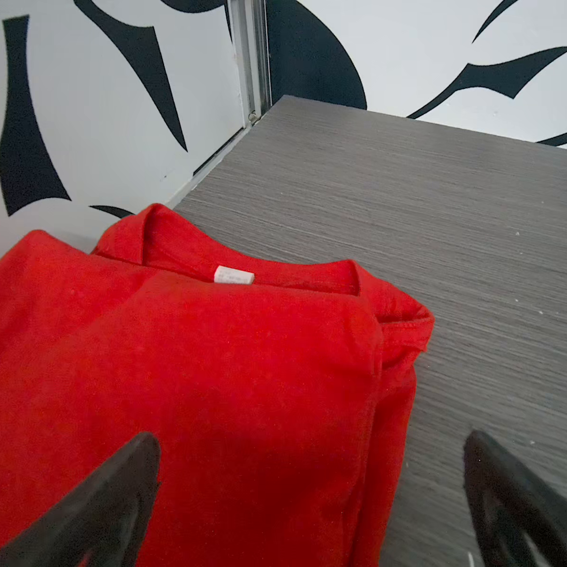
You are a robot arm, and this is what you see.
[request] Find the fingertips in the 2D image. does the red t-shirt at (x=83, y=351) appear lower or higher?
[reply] higher
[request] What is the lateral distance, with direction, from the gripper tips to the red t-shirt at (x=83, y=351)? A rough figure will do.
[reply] 10 centimetres left
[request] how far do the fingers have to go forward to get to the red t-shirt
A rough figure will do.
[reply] 6 centimetres
